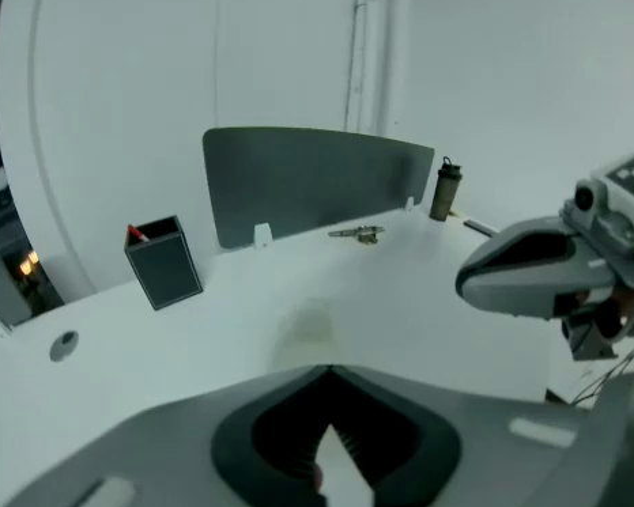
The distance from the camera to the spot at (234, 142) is 332 mm.
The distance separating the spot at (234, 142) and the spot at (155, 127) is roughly 285 mm.
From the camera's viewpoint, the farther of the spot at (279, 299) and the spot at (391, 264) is the spot at (391, 264).
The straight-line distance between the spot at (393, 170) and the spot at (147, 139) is 712 mm.
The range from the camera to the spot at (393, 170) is 630 mm.
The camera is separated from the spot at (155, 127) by 391 mm.
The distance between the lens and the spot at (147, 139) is 392 mm.
